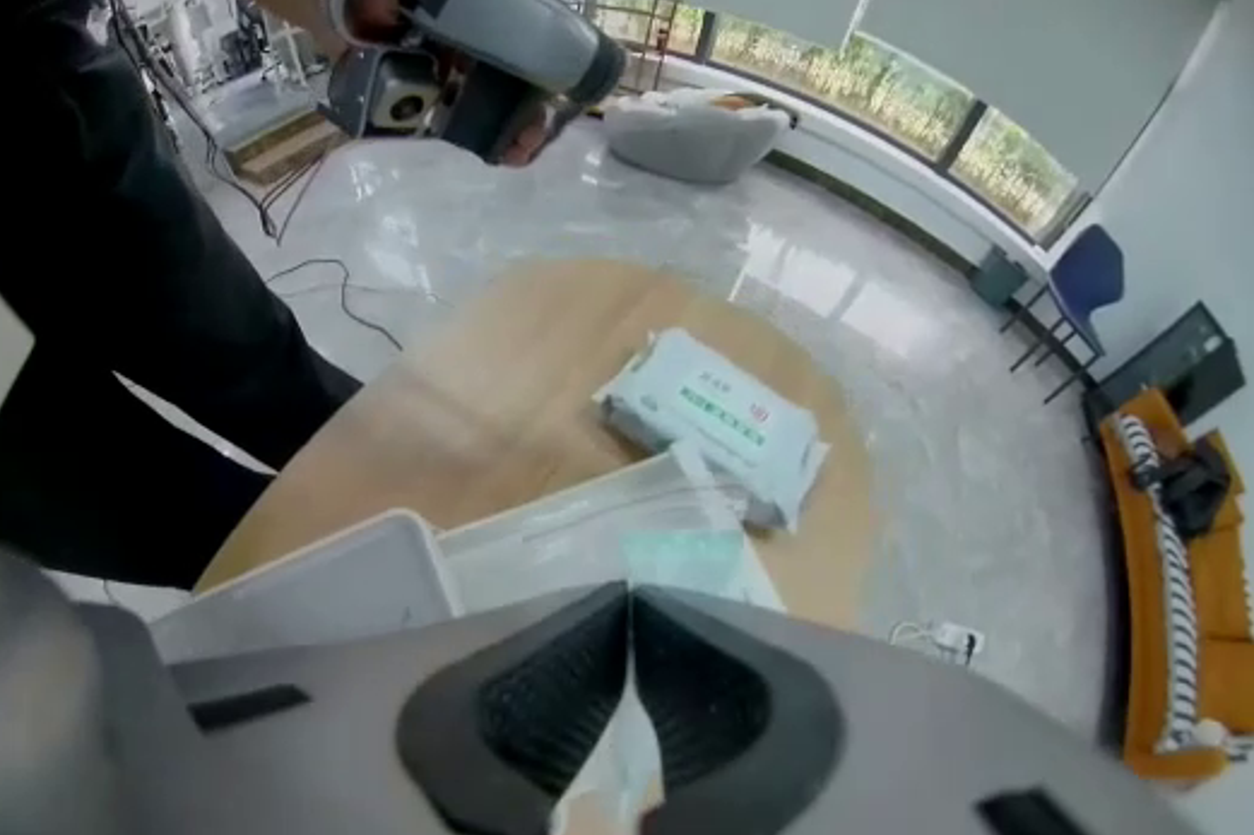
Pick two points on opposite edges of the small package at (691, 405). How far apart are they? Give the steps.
Physical size ≈ 19.9 cm
Edge pixels: (629, 361), (808, 488)
Size in pixels = sqrt((808 - 629)^2 + (488 - 361)^2) = 219 px
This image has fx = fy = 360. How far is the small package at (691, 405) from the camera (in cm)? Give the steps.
Distance from the camera = focal length * physical size / size in pixels = 360 * 19.9 / 219 = 32.7 cm
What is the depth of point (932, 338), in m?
1.394
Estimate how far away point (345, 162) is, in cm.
137.0
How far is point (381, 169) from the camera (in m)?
1.358
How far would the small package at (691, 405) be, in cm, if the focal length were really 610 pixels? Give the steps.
Distance from the camera = focal length * physical size / size in pixels = 610 * 19.9 / 219 = 55.4 cm
